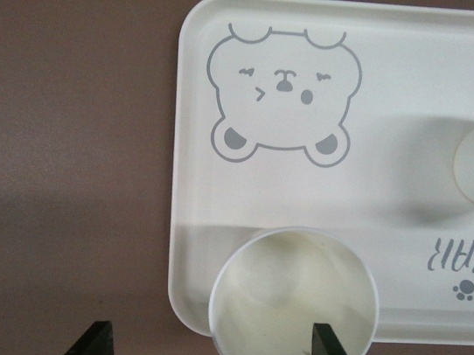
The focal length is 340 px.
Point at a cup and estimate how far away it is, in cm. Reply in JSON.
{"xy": [292, 306], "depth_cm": 23.3}
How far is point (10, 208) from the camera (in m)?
0.227
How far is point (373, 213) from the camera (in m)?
0.234
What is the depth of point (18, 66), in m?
0.221
